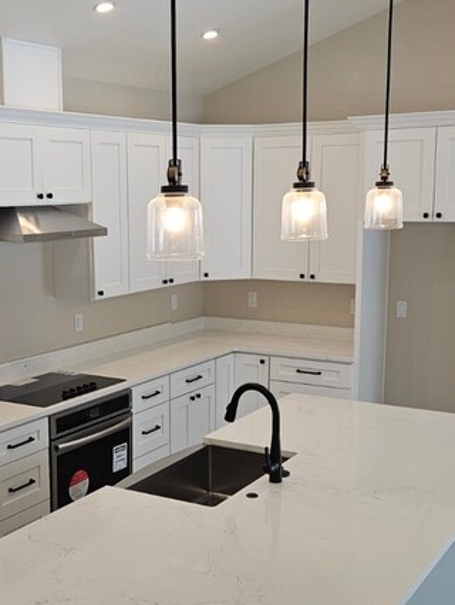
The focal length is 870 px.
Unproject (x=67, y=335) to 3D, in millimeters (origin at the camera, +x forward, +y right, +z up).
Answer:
(5532, -1026, -215)

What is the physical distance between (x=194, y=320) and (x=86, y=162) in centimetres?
208

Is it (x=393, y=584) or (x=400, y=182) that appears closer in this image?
(x=393, y=584)

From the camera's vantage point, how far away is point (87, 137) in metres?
5.11

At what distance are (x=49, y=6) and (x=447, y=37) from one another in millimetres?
2748

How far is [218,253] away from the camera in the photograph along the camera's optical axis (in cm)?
630

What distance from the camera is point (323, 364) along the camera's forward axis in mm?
5971

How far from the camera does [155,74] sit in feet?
19.6

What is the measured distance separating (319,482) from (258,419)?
0.84 meters

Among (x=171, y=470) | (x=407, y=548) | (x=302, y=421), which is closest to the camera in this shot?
(x=407, y=548)

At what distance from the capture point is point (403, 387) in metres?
6.29

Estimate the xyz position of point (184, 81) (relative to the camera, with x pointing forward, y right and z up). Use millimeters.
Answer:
(6337, -318, 1584)

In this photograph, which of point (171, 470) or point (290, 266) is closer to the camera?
point (171, 470)

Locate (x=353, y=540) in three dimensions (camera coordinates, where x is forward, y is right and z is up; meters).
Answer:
(2.78, 0.40, -0.76)

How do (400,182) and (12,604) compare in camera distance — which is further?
(400,182)

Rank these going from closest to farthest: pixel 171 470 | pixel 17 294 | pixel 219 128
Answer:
pixel 171 470, pixel 17 294, pixel 219 128

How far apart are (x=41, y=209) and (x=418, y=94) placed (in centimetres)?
269

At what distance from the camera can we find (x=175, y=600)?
7.69ft

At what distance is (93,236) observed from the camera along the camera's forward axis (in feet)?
16.9

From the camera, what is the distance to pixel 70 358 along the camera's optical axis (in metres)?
5.53

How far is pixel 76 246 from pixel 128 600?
327 cm

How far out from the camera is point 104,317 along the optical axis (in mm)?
5893

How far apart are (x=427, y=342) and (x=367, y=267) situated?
0.72 m
